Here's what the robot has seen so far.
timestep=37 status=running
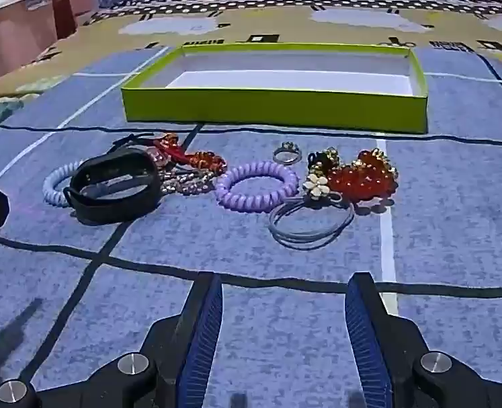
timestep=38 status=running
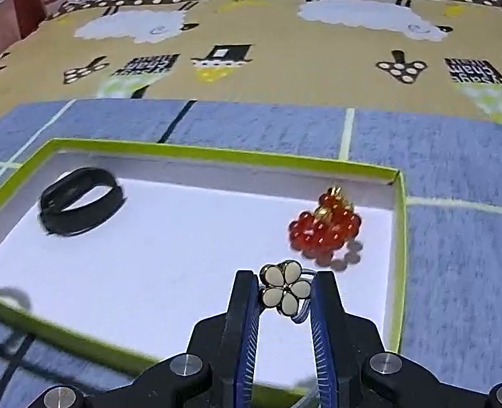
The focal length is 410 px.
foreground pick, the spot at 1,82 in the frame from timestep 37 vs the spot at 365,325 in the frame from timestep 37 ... the spot at 365,325 in the frame from timestep 37
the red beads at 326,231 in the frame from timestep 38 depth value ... 0.231 meters
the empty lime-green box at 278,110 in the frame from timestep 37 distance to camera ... 0.341 meters
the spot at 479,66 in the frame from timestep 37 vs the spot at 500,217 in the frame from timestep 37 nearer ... the spot at 500,217 in the frame from timestep 37
